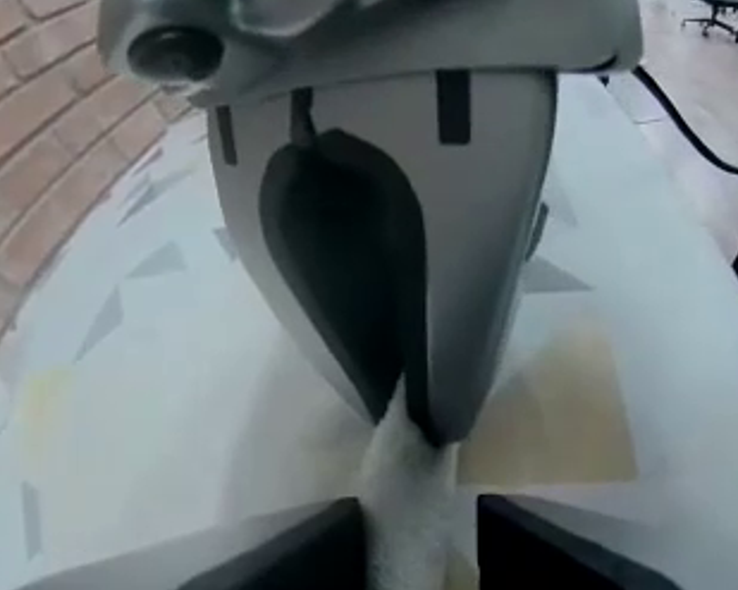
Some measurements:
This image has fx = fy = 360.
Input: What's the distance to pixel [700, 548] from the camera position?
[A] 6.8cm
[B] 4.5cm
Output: A
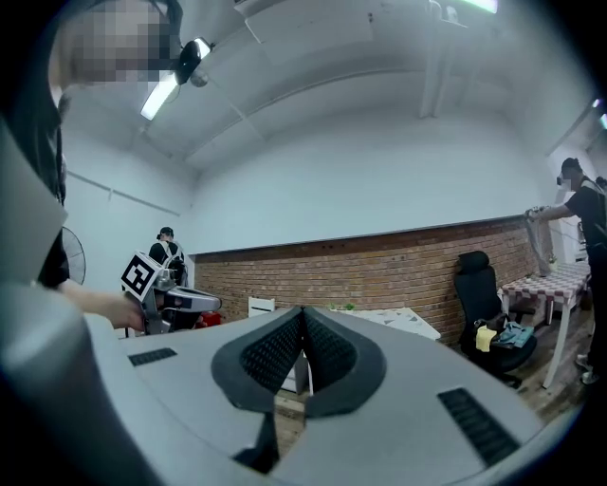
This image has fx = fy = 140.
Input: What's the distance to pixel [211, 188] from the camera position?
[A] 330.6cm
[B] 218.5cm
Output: B
